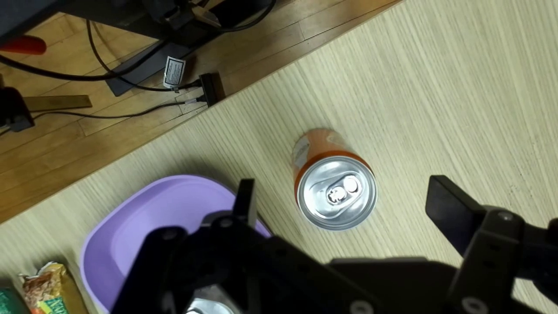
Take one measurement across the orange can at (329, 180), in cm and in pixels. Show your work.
True span ~ 5.3 cm
Opposite edges: (300, 208), (357, 155)
Span in pixels = sqrt((357 - 300)**2 + (208 - 155)**2) = 78 px
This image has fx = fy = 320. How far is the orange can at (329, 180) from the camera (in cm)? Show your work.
Depth = focal length * true span / span in pixels = 320 * 5.3 / 78 = 21.7 cm
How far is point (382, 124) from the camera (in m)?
0.31
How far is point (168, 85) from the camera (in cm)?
94.6
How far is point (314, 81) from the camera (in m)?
0.30
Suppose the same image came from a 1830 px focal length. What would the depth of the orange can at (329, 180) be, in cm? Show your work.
Depth = focal length * true span / span in pixels = 1830 * 5.3 / 78 = 124.3 cm
